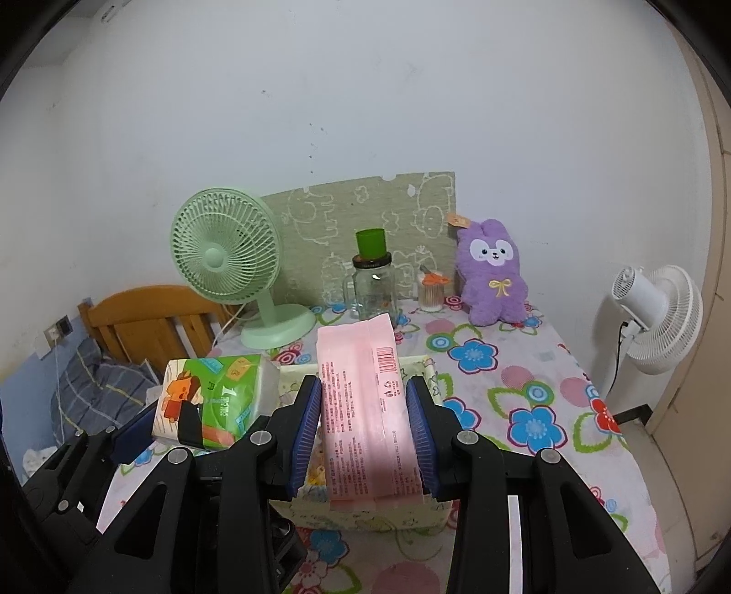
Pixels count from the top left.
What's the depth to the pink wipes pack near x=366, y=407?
11.5 centimetres

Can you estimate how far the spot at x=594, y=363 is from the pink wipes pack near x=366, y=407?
95.3 centimetres

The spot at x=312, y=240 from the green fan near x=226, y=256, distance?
24.9 centimetres

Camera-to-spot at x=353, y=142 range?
51.2 centimetres

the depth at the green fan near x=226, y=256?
41.0 centimetres

